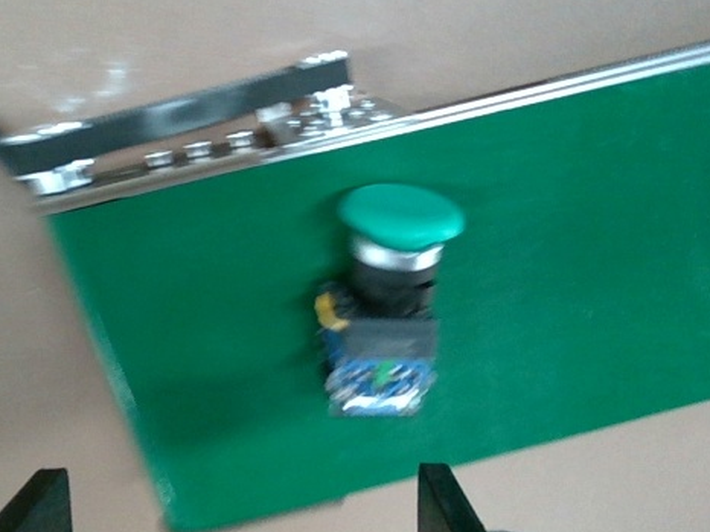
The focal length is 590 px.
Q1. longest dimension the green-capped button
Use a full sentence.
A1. Along its longest axis, the green-capped button measures 1.7 inches.

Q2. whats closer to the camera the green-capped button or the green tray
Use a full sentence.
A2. Looking at the green-capped button and the green tray, the camera sits closer to the green-capped button.

